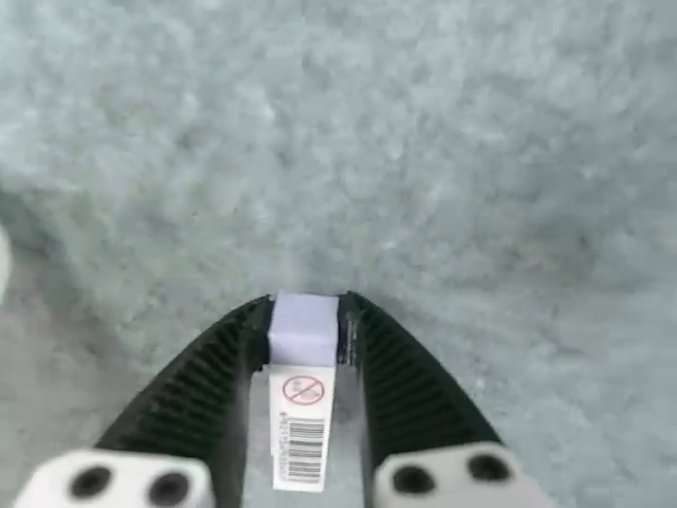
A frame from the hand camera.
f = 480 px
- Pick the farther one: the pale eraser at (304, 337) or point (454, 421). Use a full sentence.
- As for the pale eraser at (304, 337) and point (454, 421), the farther away is the pale eraser at (304, 337).
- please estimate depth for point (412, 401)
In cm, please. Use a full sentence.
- The camera sees point (412, 401) at a depth of 9.4cm.
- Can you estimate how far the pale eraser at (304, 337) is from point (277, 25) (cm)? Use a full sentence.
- Between point (277, 25) and the pale eraser at (304, 337), the distance is 7.0cm.
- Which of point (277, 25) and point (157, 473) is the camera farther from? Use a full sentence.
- Comparing point (157, 473) and point (277, 25), the more distant object is point (277, 25).
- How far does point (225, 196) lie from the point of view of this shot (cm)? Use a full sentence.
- The camera is separated from point (225, 196) by 11.8cm.
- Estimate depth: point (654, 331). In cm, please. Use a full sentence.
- The range from the camera to point (654, 331) is 12.8cm.
